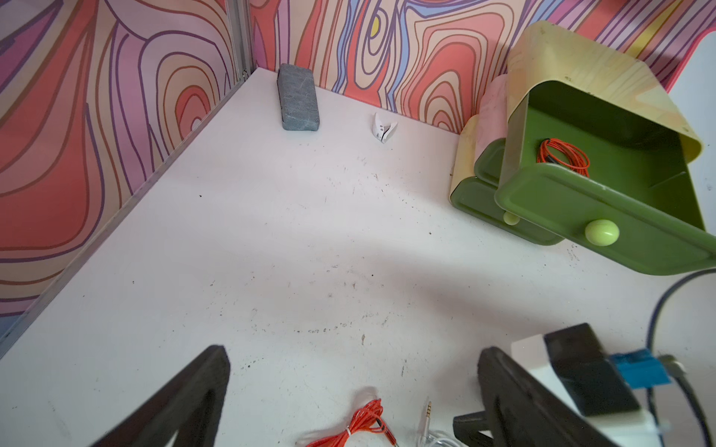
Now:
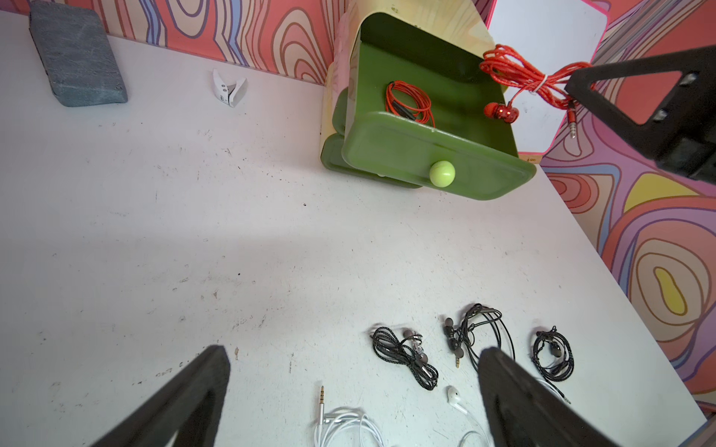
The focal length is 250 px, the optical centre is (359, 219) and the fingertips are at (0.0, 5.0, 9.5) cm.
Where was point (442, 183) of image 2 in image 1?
[601, 241]
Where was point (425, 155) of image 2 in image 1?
[585, 211]
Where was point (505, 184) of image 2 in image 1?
[683, 262]
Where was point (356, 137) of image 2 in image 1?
[518, 182]
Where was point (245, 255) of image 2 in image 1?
[378, 261]
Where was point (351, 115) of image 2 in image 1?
[511, 163]
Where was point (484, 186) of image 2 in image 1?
[654, 257]
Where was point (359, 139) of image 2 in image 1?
[521, 184]
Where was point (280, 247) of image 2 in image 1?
[406, 264]
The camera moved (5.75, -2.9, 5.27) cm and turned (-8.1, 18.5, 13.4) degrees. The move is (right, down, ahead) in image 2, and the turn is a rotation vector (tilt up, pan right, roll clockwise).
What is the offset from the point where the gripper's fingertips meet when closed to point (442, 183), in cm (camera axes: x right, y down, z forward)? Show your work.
Match in image 1: (601, 241)
Lens distortion: small
Without the rotation = (601, 241) rotated by (8.1, -18.5, -13.4) degrees = (476, 167)
Parallax in x = 476 - 442 = 34 px
Pixels from centre = 476 - 359 = 117 px
Depth = (focal length × move right - pixels from centre × move ahead) / parallax = (250 × 5.75 - 117 × 5.27) / 34 = (1437.5 - 616.59) / 34 = 820.91 / 34 = 24.1 cm
Right of the camera ≈ 8.0 cm
Down from the camera ≈ -3.2 cm
From the fingertips = (right, down, depth) - fingertips = (8.0, -3.2, 24.1) - (0.0, 5.0, 9.5) = (8.0, -8.2, 14.6) cm
Would closing now pinch that exact spot? no
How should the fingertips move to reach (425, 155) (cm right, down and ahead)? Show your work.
Match in image 1: (585, 211)
Lens distortion: small
Without the rotation = (585, 211) rotated by (8.1, -18.5, -13.4) degrees = (462, 145)
Parallax in x = 462 - 425 = 37 px
Pixels from centre = 462 - 359 = 103 px
Depth = (focal length × move right - pixels from centre × move ahead) / parallax = (250 × 5.75 - 103 × 5.27) / 37 = (1437.5 - 542.81) / 37 = 894.69 / 37 = 24.2 cm
Right of the camera ≈ 6.4 cm
Down from the camera ≈ -5.7 cm
From the fingertips = (right, down, depth) - fingertips = (6.4, -5.7, 24.2) - (0.0, 5.0, 9.5) = (6.4, -10.7, 14.7) cm
Would closing now pinch that exact spot? no
